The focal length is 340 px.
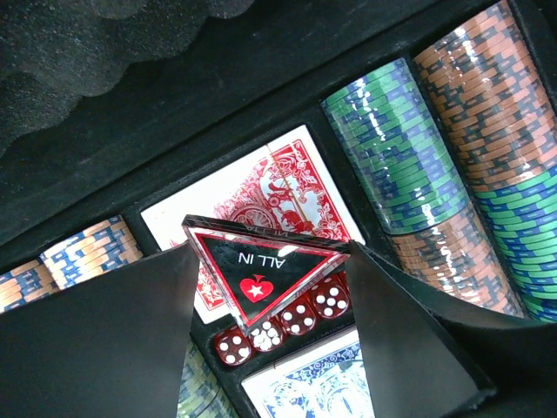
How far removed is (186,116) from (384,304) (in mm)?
98

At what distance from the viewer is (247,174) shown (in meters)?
0.161

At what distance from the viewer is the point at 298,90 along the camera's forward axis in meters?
0.142

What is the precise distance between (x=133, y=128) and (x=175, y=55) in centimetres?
3.2

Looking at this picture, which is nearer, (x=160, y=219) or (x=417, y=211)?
(x=417, y=211)

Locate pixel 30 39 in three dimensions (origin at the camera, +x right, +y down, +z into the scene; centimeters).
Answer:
(-6.3, -4.3, 8.6)

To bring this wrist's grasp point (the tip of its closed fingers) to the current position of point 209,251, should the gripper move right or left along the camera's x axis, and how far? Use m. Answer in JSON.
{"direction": "left", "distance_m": 0.027}

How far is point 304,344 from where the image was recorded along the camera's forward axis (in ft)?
0.574

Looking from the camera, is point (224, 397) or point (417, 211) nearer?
point (417, 211)

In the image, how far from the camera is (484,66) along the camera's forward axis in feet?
0.439

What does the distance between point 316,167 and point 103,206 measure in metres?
0.099

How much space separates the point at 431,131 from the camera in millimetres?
141

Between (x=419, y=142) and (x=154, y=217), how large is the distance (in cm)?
12.4

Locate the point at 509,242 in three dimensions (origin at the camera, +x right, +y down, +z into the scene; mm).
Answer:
(106, 15, 153)

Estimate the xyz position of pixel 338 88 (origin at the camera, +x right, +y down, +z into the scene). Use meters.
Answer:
(0.026, -0.052, 0.144)

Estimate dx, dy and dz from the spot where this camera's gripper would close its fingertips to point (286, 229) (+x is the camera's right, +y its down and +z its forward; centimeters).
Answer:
(0.7, -0.8, 1.4)

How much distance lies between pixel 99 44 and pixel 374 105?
0.323ft

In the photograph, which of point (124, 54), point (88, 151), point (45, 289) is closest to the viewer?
point (124, 54)

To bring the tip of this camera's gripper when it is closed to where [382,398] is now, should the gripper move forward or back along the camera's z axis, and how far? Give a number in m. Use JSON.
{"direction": "back", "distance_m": 0.044}

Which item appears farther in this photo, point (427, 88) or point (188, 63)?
point (427, 88)

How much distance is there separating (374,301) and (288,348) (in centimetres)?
8.0

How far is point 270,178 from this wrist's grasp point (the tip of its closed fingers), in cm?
3.4

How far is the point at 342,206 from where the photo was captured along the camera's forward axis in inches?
6.37

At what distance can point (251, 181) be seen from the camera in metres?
0.161

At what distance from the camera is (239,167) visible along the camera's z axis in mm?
160

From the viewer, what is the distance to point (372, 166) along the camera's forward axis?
0.476 feet

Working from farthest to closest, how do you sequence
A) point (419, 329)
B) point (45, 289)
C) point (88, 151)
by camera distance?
point (45, 289) → point (88, 151) → point (419, 329)
